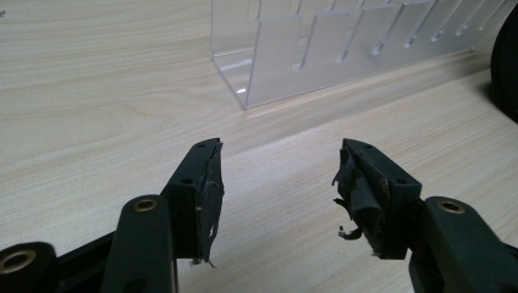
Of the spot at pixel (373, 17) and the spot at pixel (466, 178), the spot at pixel (373, 17) is higher.
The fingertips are 1.8 inches off the table.
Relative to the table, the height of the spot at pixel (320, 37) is 2.1 inches.
